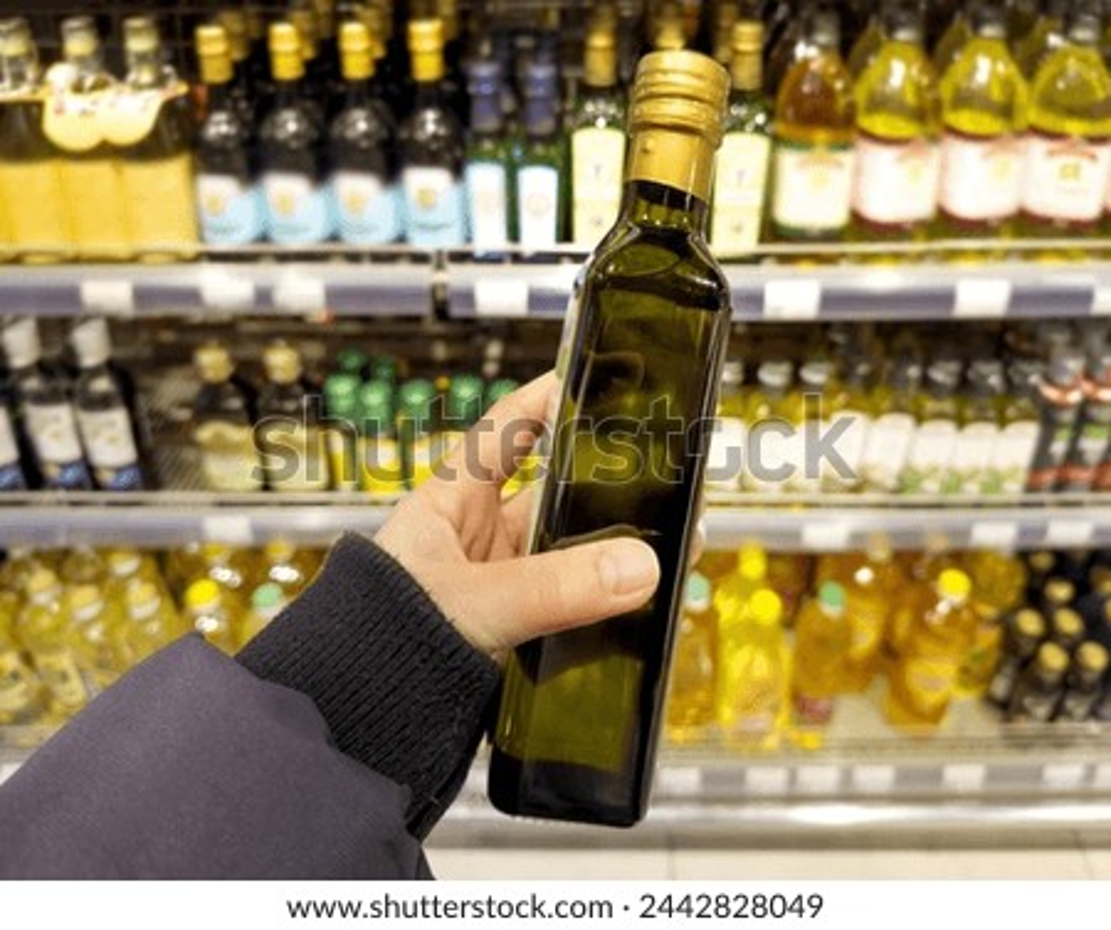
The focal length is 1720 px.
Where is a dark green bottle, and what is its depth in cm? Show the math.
Position in the image: (623, 460)
Edges: (571, 815), (690, 53)
Span in the image = sqrt((690 - 571)^2 + (815 - 53)^2) = 771 px
Real span ≈ 27.8 cm
Distance from the camera = focal length * real span / span in the image = 1720 * 27.8 / 771 = 62.0 cm
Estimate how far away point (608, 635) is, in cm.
64.0
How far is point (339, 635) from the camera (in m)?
0.630
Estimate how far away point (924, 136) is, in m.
0.926
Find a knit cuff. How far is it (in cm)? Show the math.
Position in the image: (383, 674)
Edges: (314, 580), (460, 785)
Span in the image = sqrt((460 - 314)^2 + (785 - 580)^2) = 252 px
Real span ≈ 9.2 cm
Distance from the camera = focal length * real span / span in the image = 1720 * 9.2 / 252 = 62.8 cm
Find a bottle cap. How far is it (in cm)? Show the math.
Position in the image: (680, 94)
Edges: (635, 85), (724, 104)
Span in the image = sqrt((724 - 635)^2 + (104 - 85)^2) = 91 px
Real span ≈ 3.0 cm
Distance from the camera = focal length * real span / span in the image = 1720 * 3.0 / 91 = 56.7 cm
